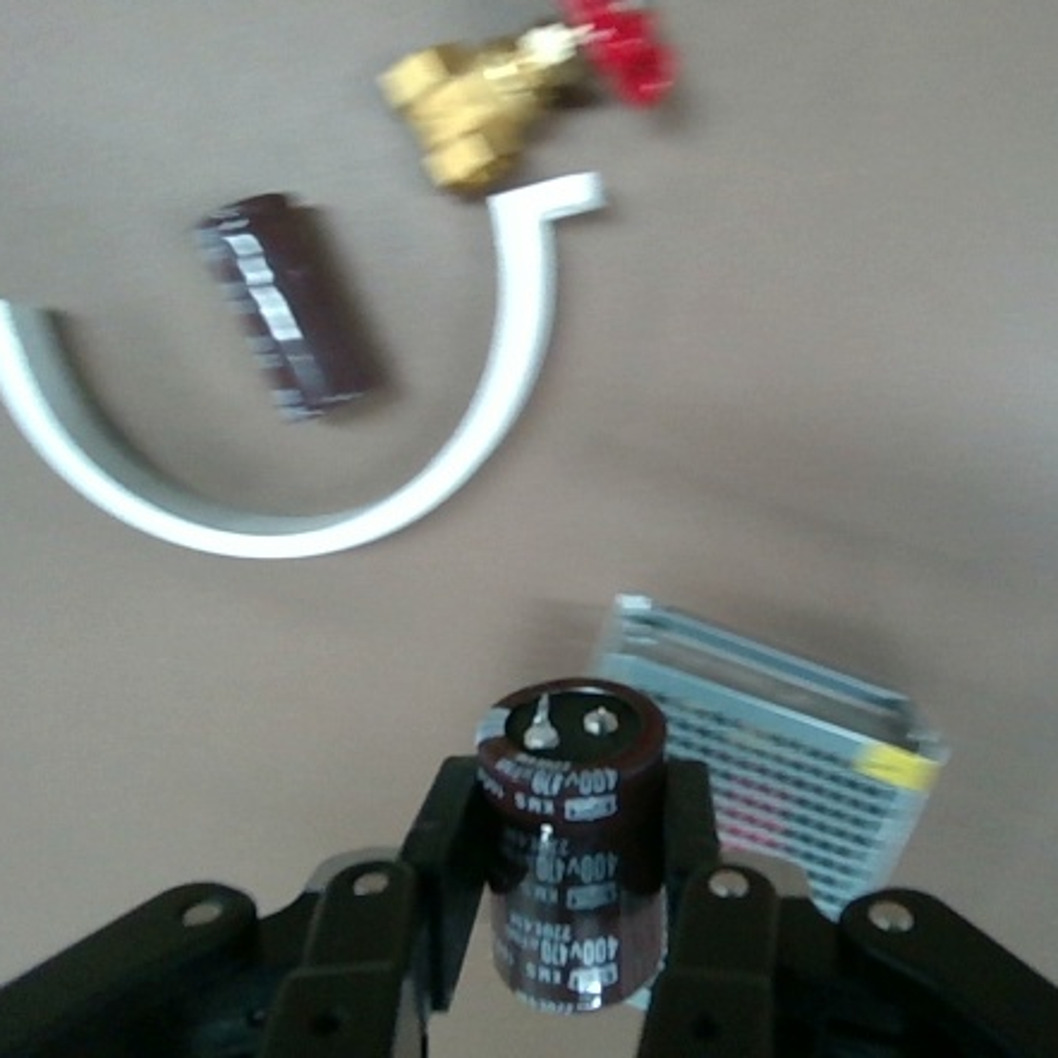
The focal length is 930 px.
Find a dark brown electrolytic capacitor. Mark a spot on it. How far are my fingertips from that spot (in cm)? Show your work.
Where the fingertips would meet: at (571, 844), depth ≈ 16.4 cm
Dark brown electrolytic capacitor: at (578, 870), depth ≈ 13.9 cm
Ahead = object depth − fingertip depth = 13.9 − 16.4 = -2.5 cm
Right of the fingertips ≈ 0.3 cm
Down from the fingertips ≈ -0.6 cm
Distance = √(ahead² + right² + down²) = √((-2.5)² + 0.3² + (-0.6)²) = 2.6 cm
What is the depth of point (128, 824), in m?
0.318
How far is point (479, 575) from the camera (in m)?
0.301
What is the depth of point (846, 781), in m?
0.273
